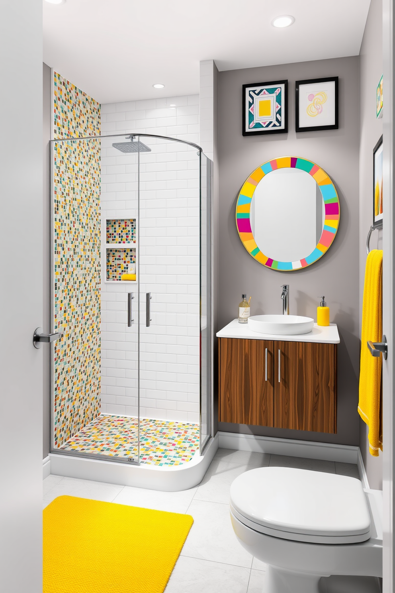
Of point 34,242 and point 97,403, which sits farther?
point 97,403

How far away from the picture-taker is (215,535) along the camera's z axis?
204 cm

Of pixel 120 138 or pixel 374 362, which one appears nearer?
pixel 374 362

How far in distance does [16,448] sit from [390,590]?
95 centimetres

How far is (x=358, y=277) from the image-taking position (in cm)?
275

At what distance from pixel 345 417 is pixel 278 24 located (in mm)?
2490

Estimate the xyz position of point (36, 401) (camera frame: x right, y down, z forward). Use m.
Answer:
(-0.46, 0.30, 1.18)

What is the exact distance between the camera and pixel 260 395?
2.50 meters

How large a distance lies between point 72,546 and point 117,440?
30.3 inches

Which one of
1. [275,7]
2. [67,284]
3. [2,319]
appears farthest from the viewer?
[67,284]

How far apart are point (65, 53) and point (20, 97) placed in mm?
1951

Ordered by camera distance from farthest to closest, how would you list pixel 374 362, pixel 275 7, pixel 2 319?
1. pixel 275 7
2. pixel 374 362
3. pixel 2 319

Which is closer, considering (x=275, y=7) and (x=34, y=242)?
(x=34, y=242)

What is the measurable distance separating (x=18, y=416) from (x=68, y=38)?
238cm

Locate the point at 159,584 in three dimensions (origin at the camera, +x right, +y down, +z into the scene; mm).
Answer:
(-159, 1187, 1695)

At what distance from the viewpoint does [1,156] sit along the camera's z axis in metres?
1.00

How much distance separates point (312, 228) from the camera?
9.25 feet

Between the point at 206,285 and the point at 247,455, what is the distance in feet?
4.06

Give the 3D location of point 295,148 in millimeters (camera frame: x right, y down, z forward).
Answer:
(679, -1024, 2844)

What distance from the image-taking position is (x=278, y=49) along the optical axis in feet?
8.69

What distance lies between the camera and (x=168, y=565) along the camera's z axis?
1.81 meters

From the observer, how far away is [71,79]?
3025 millimetres

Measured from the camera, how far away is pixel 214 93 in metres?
2.88
